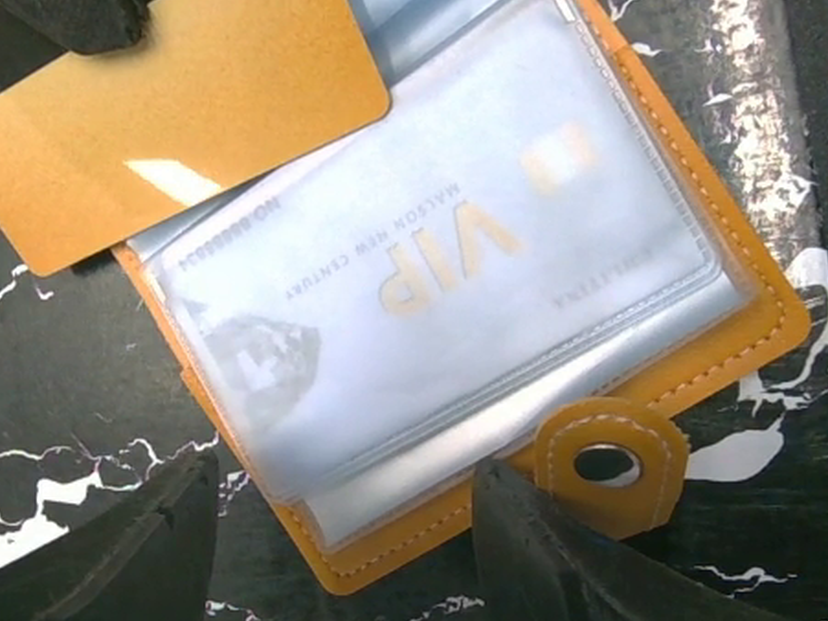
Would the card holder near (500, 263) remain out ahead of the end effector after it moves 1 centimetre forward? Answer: yes
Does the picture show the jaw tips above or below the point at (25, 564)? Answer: above
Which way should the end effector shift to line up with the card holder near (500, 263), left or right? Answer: right
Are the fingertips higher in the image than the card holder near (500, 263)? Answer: no
